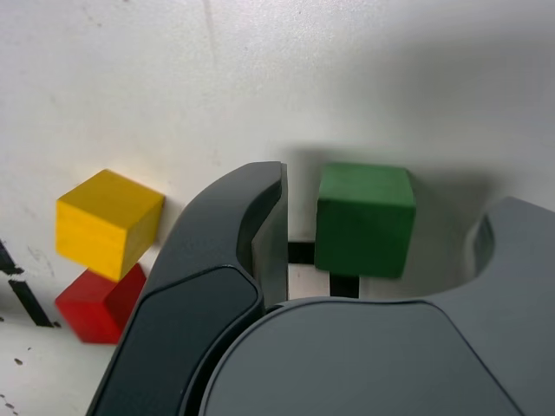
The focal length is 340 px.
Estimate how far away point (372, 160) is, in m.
0.16
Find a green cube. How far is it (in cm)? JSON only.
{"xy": [365, 218], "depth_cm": 13.1}
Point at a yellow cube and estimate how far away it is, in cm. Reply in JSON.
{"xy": [108, 217], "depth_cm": 17.6}
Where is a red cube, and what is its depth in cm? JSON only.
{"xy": [95, 303], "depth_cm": 21.0}
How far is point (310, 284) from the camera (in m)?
0.21
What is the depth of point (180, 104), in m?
0.17
